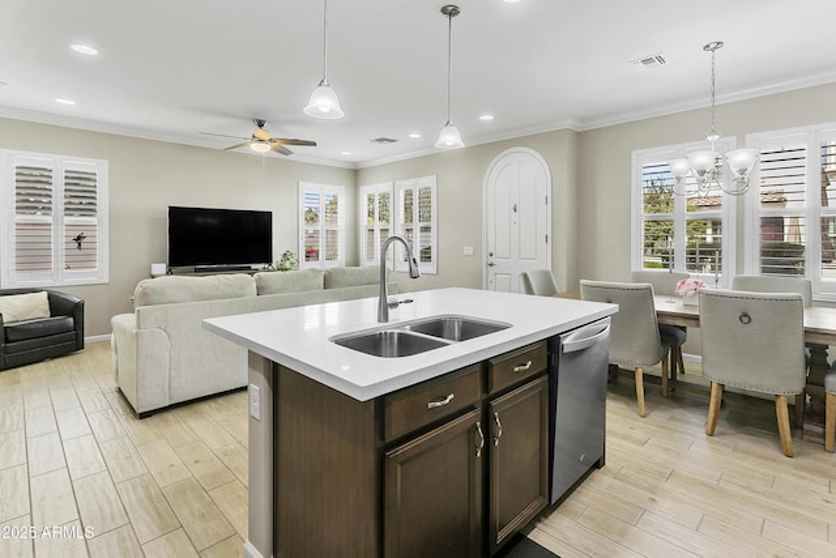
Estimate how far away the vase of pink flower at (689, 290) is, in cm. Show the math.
Edge pixels: (675, 286), (707, 286)
Real size: about 25.0 cm
Apparent size = 707 - 675 = 32 px
Focal length: about 430 px
Depth = focal length * real size / apparent size = 430 * 25.0 / 32 = 335.9 cm
